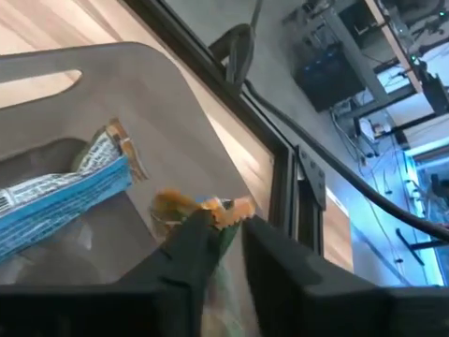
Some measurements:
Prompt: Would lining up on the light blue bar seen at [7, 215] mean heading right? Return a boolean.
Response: False

